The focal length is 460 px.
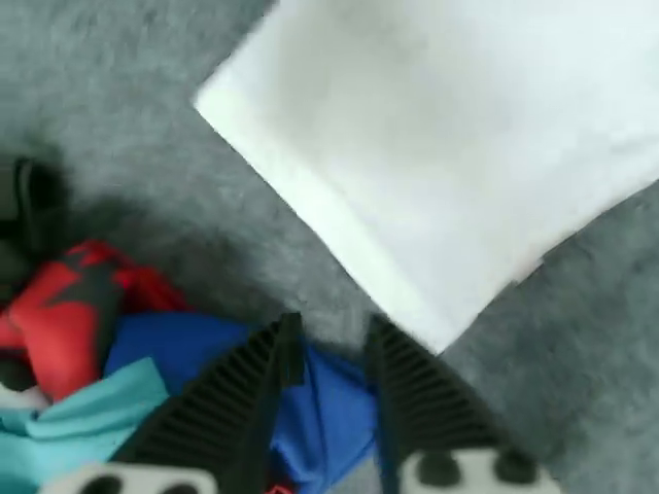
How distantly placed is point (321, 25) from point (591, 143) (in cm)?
11.7

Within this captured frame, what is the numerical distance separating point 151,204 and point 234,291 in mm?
54

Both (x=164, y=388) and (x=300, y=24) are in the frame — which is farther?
(x=300, y=24)

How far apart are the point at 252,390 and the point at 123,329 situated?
8.9 cm

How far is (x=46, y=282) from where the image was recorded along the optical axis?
0.17m

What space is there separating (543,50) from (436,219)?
7.6 centimetres

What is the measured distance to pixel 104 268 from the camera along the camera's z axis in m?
0.18

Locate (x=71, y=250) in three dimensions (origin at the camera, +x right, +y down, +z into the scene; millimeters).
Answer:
(-100, 1, 182)

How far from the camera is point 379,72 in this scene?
186mm

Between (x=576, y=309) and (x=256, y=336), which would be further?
(x=576, y=309)

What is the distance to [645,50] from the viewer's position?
0.18 metres

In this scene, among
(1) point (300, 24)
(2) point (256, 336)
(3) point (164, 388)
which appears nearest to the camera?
(2) point (256, 336)

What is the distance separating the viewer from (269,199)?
0.20 metres

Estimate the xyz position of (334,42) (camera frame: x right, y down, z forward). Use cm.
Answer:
(0.3, -8.1, 18.5)

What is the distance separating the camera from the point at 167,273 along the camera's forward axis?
21.5 centimetres

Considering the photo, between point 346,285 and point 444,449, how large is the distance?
0.427 ft

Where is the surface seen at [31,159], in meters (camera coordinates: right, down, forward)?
(-0.122, -0.037, 0.192)

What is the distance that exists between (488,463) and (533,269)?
14.2cm

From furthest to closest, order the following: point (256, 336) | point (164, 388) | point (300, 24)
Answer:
point (300, 24)
point (164, 388)
point (256, 336)

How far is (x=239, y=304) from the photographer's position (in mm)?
216

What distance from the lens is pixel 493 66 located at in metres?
0.18

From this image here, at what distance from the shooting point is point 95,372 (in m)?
0.15
